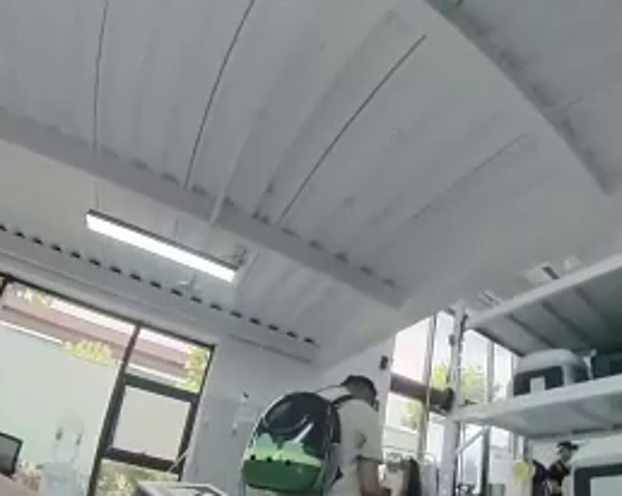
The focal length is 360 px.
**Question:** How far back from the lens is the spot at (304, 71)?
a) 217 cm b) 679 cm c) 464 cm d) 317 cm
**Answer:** a)

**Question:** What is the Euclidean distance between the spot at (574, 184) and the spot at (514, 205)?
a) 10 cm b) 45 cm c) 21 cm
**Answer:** b)

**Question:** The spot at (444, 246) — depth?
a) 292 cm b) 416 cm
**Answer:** a)

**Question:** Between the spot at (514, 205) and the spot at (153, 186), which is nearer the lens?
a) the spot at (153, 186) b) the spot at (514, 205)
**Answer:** b)

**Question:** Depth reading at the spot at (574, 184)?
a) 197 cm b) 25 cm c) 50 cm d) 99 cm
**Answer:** a)

